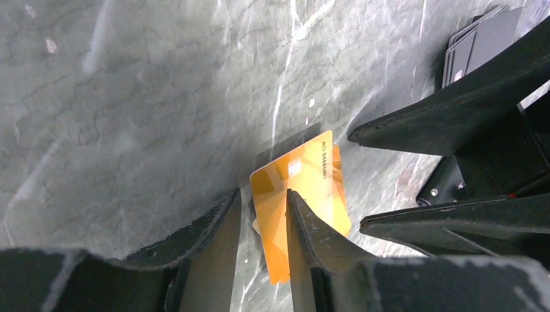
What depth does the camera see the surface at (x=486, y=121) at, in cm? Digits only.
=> 17.6
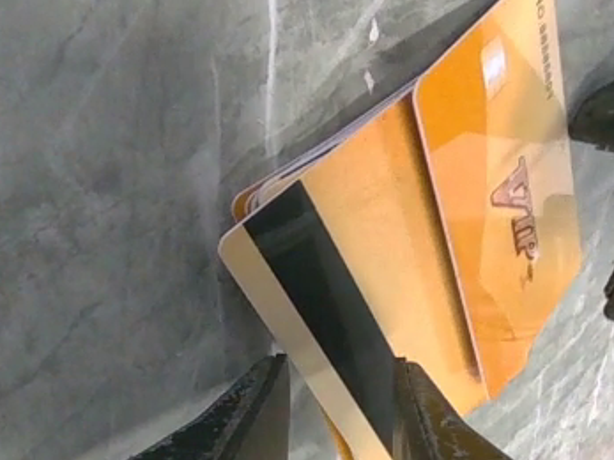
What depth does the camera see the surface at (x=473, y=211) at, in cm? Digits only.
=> 16.2
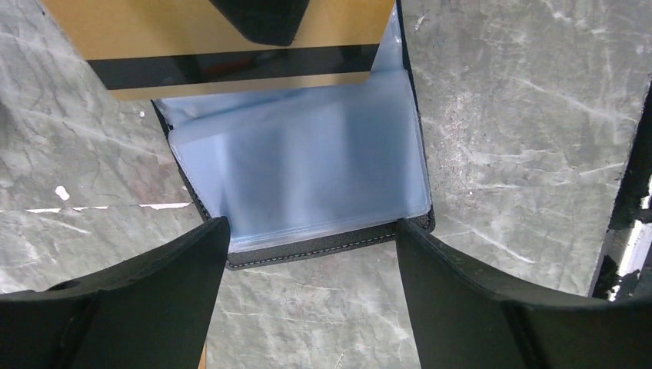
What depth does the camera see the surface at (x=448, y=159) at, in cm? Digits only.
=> 14.3
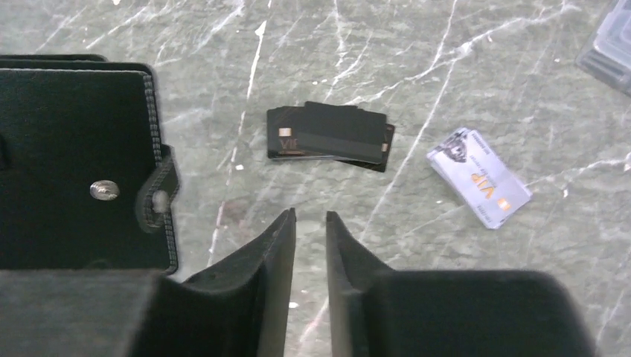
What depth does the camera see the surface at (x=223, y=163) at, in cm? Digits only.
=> 32.8
